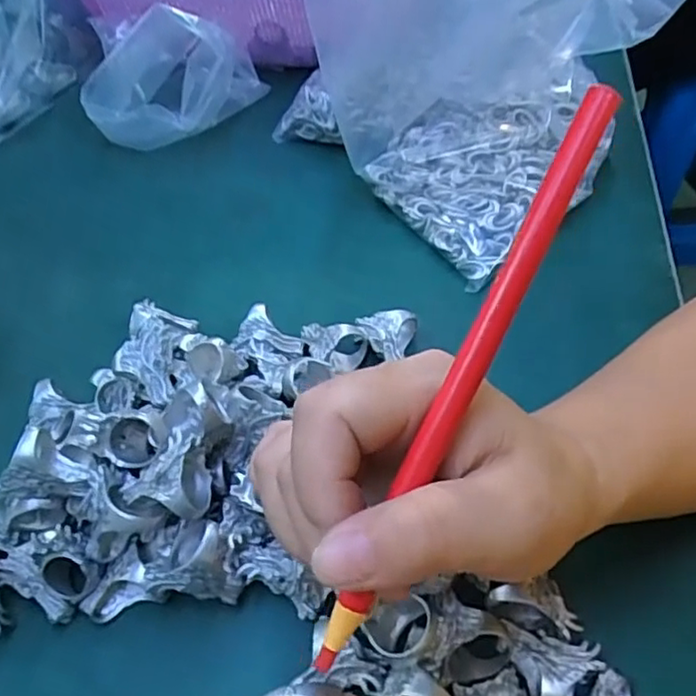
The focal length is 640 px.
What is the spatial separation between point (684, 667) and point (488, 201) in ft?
0.848

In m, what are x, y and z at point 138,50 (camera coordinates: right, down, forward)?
(-0.154, -0.218, 0.469)

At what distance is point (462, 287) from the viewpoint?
1.244 feet

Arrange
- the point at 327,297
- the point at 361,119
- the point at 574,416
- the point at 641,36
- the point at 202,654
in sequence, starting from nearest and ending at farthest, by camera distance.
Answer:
the point at 574,416, the point at 202,654, the point at 641,36, the point at 327,297, the point at 361,119

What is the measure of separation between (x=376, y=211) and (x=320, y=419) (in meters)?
0.279

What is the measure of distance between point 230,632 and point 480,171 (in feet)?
0.971

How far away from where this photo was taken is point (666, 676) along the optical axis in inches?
9.98

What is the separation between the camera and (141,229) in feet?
1.445

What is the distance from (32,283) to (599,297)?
0.355 meters

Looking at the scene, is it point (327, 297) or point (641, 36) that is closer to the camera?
point (641, 36)

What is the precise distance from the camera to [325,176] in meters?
0.447

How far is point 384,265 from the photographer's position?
0.398 metres

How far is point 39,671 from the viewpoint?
26.9cm

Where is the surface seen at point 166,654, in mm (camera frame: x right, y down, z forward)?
(-76, 129, 268)

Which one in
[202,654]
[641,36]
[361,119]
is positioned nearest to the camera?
[202,654]

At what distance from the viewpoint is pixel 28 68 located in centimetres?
51.8

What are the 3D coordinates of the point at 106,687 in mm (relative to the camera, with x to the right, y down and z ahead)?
(-100, 140, 264)

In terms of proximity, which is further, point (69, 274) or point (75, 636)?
point (69, 274)

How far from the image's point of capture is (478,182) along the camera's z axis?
0.395m

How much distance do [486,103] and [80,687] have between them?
1.283 feet

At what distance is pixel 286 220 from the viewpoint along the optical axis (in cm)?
43.3

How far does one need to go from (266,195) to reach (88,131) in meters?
0.161

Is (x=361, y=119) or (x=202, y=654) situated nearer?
(x=202, y=654)
